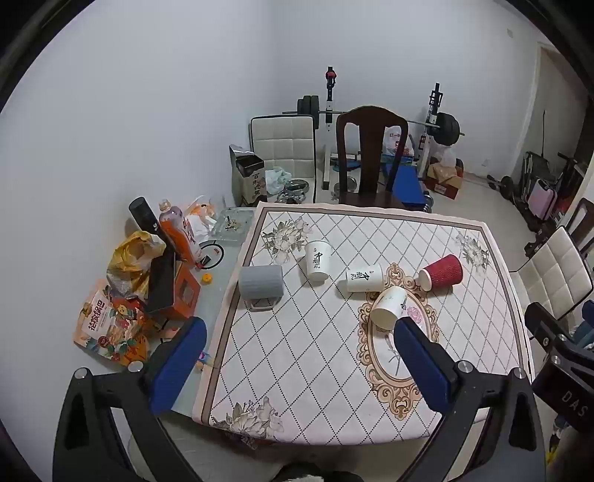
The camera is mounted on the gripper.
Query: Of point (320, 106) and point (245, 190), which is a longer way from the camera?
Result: Of the two, point (320, 106) and point (245, 190), the farther is point (320, 106).
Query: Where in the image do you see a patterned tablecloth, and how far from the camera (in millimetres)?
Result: (297, 370), 441 millimetres
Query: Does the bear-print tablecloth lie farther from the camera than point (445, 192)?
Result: I don't see the bear-print tablecloth anywhere in the frame.
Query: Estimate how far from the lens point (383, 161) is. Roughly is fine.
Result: Point (383, 161) sits 1872 millimetres from the camera.
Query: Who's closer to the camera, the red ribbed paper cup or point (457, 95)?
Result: Comparing the red ribbed paper cup with point (457, 95), the nearer to the camera is the red ribbed paper cup.
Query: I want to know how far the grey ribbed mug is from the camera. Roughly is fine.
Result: The depth of the grey ribbed mug is 505 millimetres.
